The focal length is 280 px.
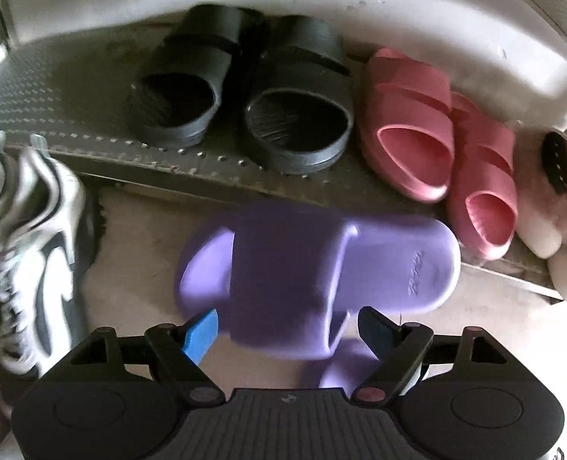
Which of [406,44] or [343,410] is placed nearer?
[343,410]

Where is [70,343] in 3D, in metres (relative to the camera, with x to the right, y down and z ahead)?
(-0.191, 0.100, 0.185)

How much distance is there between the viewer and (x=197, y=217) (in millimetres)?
258

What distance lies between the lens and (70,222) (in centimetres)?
19.8

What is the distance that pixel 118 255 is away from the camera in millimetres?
234

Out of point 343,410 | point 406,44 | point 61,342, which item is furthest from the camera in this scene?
point 406,44

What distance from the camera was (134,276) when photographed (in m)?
0.229

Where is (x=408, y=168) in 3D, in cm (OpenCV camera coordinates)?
(10.2, -5.1, 21.3)

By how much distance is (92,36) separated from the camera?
0.288 m

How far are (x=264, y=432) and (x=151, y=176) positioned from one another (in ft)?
0.725

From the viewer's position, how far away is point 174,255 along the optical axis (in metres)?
0.243

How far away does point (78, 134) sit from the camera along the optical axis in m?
0.220

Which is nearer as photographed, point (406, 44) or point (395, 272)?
point (395, 272)

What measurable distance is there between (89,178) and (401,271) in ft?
0.978

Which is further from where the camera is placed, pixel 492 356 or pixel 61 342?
pixel 61 342

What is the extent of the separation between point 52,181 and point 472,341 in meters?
0.292

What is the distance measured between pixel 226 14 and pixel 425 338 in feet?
0.918

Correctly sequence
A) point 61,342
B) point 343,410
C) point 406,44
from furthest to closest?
point 406,44 → point 61,342 → point 343,410

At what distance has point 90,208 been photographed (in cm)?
23.3

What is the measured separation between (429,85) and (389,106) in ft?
0.181

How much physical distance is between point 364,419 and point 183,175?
214 mm

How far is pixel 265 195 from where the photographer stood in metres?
0.222

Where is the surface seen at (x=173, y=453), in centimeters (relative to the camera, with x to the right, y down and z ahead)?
(-1.9, 3.9, 3.5)
